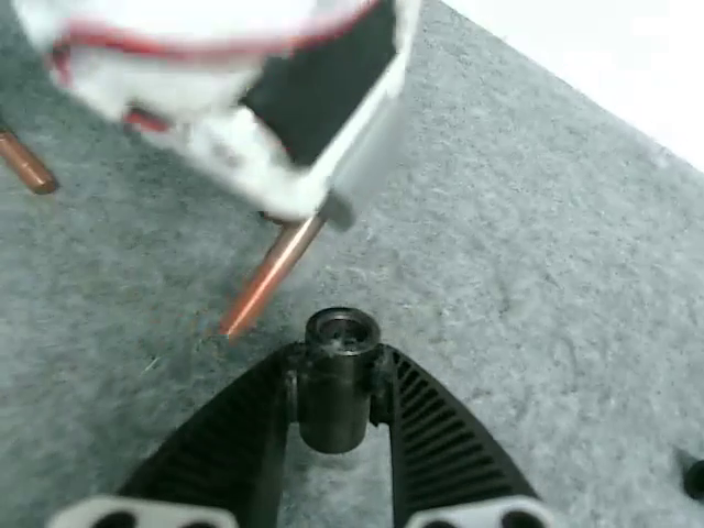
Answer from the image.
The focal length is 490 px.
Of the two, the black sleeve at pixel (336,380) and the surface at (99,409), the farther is the surface at (99,409).
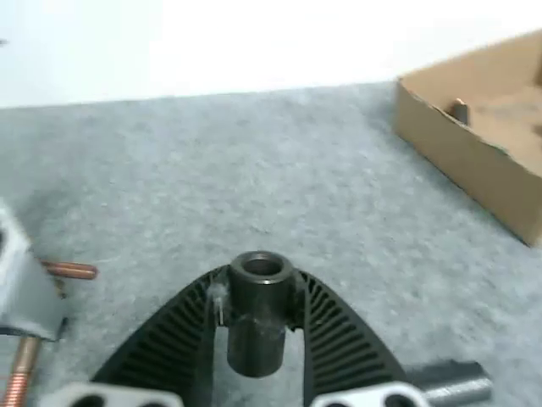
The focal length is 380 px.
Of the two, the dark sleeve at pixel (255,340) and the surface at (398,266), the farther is the surface at (398,266).
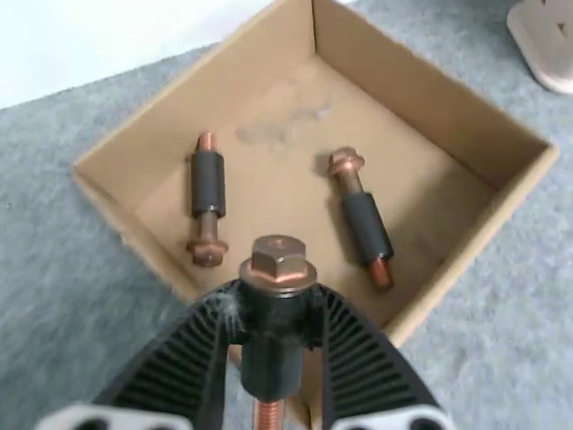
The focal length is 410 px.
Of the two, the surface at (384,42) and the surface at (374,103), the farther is the surface at (374,103).
